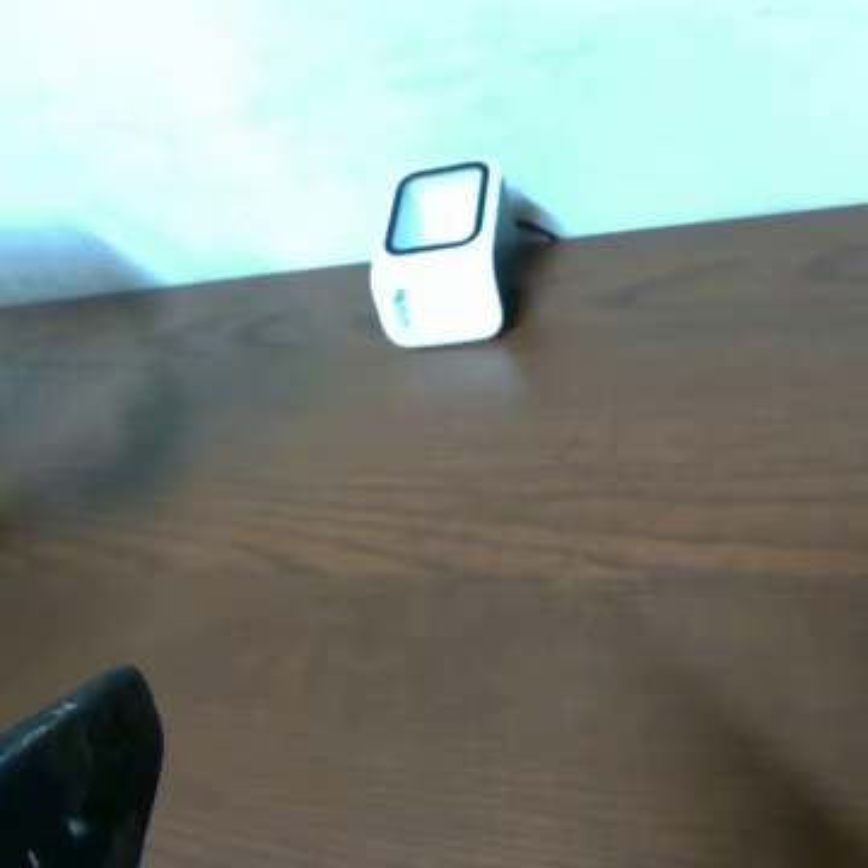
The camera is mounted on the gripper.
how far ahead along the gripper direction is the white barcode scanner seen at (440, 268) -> approx. 42.9 centimeters
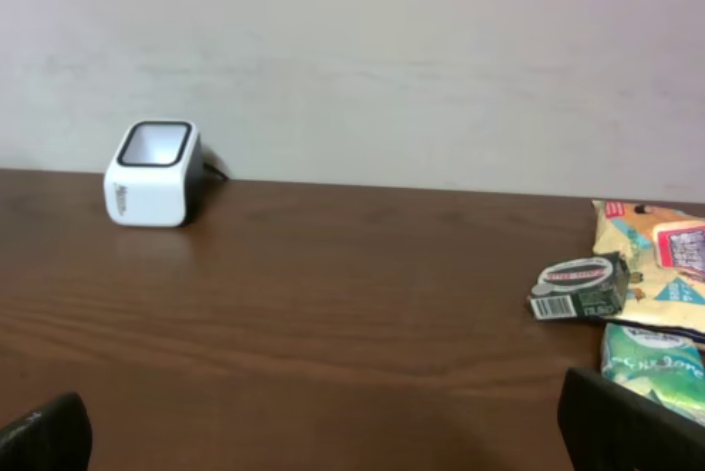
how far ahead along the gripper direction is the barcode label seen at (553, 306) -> approx. 24.1 centimeters
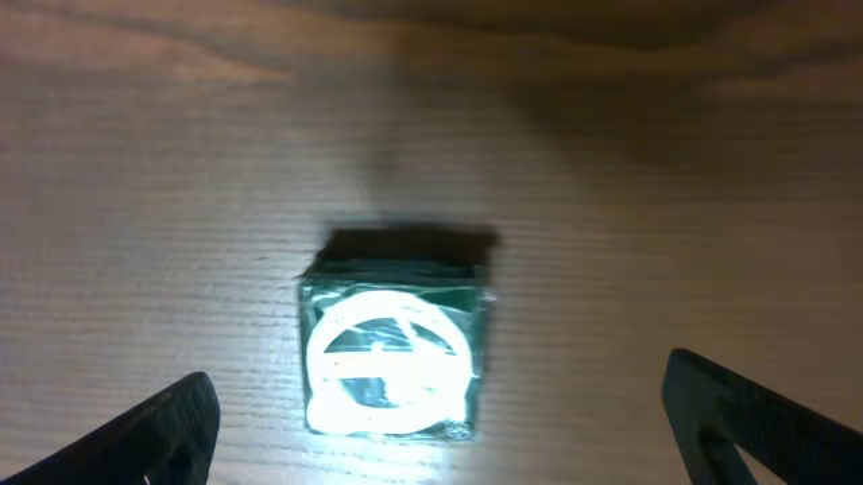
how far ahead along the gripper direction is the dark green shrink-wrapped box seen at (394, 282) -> approx. 5.5 centimeters
